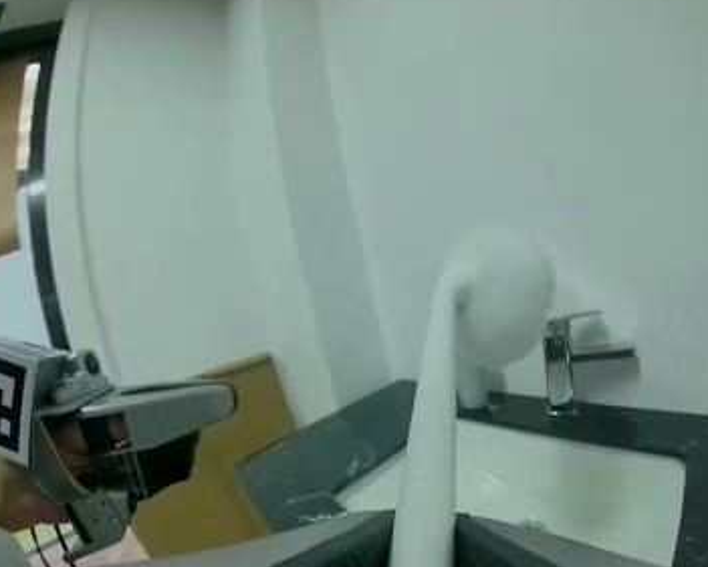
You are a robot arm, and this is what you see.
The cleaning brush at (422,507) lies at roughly 8.1 centimeters from the camera.
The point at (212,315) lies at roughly 118.4 centimeters from the camera.
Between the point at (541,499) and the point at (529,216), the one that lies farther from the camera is the point at (529,216).
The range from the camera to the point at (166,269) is 112.4 centimeters.
